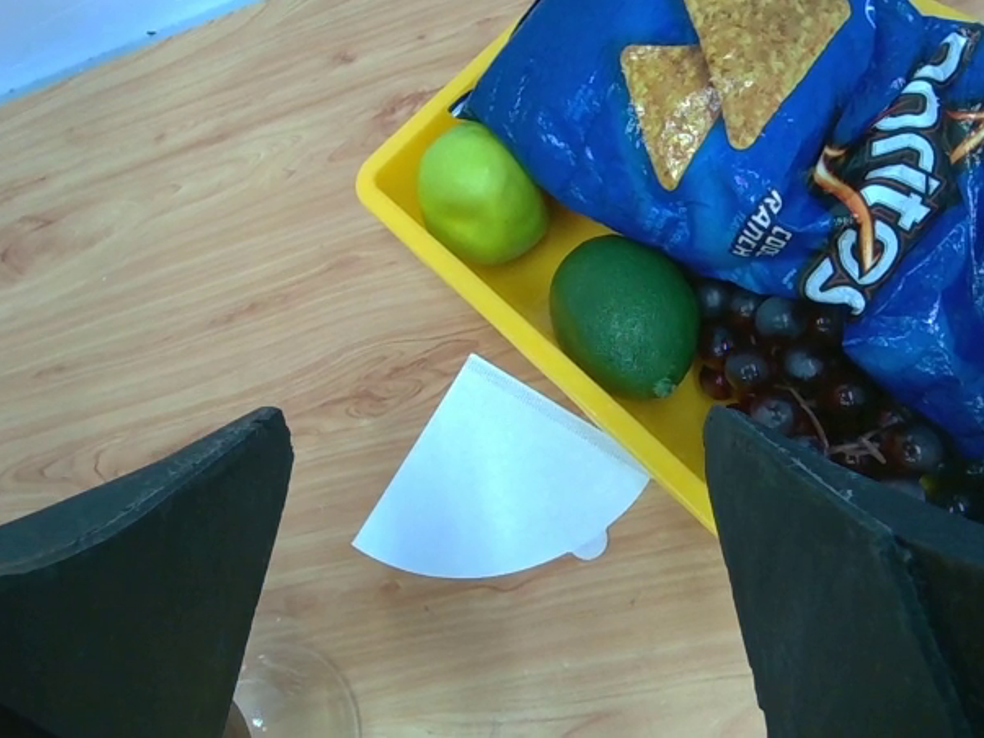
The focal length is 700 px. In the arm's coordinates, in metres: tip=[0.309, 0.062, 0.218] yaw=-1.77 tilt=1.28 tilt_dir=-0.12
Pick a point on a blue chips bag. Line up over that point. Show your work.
Blue chips bag: pixel (792, 134)
Spot straight below the gripper: (600, 539)
Error right in the image ~ 0.093 m
Error up in the image ~ 0.129 m
Image right, in the arm's axes = (cos(yaw), sin(yaw)) = (cos(-1.77), sin(-1.77)) = (-0.198, -0.980)
Image up, in the arm's axes = (-sin(yaw), cos(yaw)) = (0.980, -0.198)
Move = error right * image right + error up * image up = 0.093 * (-0.198, -0.980) + 0.129 * (0.980, -0.198) = (0.108, -0.117) m
Target = tip + move = (0.309, 0.062) + (0.108, -0.117) = (0.417, -0.055) m
Length of the move = sqrt(0.108**2 + (-0.117)**2) = 0.159 m
Lined up already (within 0.02 m)? 0.159 >= 0.02, so no
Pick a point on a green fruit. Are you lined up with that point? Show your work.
Green fruit: pixel (478, 195)
Spot straight below the gripper: (600, 539)
Error right in the image ~ -0.040 m
Error up in the image ~ 0.154 m
Image right, in the arm's axes = (cos(yaw), sin(yaw)) = (cos(-1.77), sin(-1.77)) = (-0.198, -0.980)
Image up, in the arm's axes = (-sin(yaw), cos(yaw)) = (0.980, -0.198)
Move = error right * image right + error up * image up = -0.040 * (-0.198, -0.980) + 0.154 * (0.980, -0.198) = (0.159, 0.009) m
Target = tip + move = (0.309, 0.062) + (0.159, 0.009) = (0.468, 0.071) m
Length of the move = sqrt(0.159**2 + 0.009**2) = 0.159 m
Lined up (within 0.02 m)? 0.159 >= 0.02, so no
